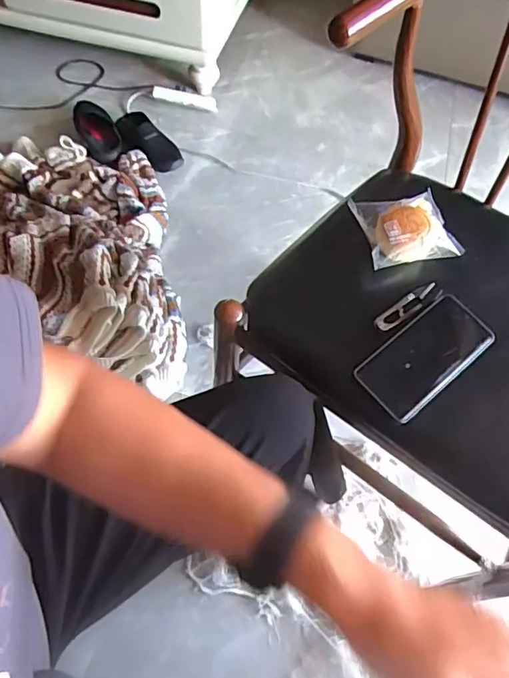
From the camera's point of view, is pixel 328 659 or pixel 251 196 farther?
pixel 251 196

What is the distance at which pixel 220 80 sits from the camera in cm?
139.2

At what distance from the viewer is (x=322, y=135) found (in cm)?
133.3

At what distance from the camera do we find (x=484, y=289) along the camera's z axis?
63.4cm

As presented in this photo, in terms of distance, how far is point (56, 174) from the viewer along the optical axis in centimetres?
113.7

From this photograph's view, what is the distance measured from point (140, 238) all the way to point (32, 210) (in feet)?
0.738

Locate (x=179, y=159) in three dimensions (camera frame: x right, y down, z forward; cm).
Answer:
(-17.4, -41.6, 123.2)

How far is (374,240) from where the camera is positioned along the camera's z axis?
63.0 centimetres

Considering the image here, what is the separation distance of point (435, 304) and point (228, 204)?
718mm

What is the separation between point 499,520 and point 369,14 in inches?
20.43

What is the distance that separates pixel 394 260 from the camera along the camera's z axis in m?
0.625

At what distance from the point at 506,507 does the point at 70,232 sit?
809 mm

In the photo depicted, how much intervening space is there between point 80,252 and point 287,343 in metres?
0.489

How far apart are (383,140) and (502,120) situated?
1.171 ft

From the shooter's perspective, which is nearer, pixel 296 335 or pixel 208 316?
pixel 296 335

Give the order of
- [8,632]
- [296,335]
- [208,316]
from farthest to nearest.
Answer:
[208,316] > [296,335] > [8,632]

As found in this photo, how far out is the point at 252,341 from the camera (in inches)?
25.33

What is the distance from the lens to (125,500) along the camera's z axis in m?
0.320

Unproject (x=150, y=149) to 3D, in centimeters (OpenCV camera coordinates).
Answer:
(-23.6, -43.2, 121.4)

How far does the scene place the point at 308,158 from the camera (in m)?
1.304

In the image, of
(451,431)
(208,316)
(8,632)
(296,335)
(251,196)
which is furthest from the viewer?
(251,196)

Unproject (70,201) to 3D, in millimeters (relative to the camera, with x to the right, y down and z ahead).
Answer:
(-374, -280, 1085)

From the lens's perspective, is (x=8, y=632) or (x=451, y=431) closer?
(x=8, y=632)
